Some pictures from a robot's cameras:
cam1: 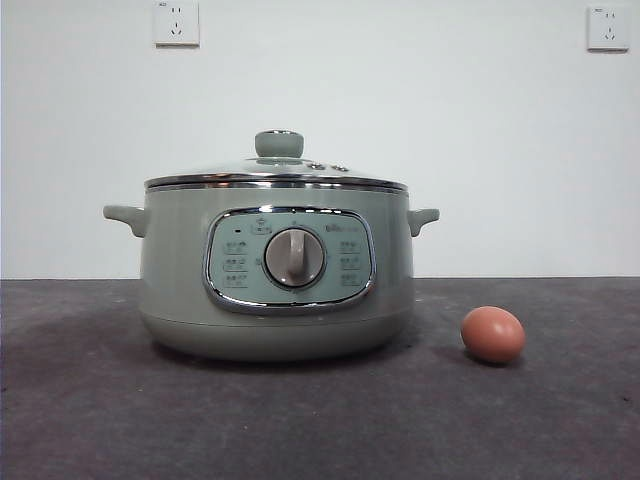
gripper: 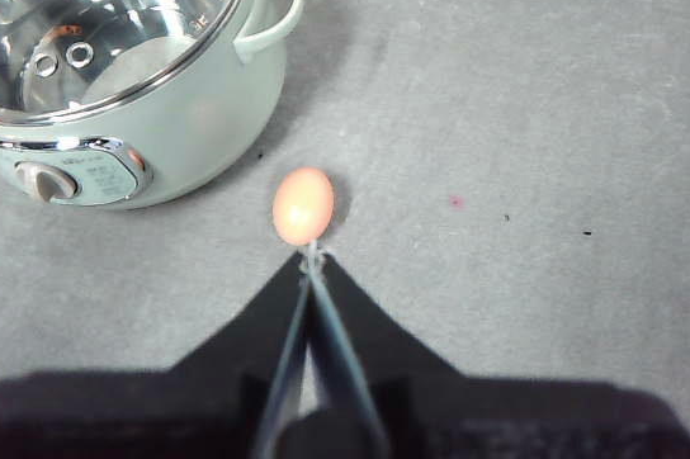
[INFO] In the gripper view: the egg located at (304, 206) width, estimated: 1.7 inches
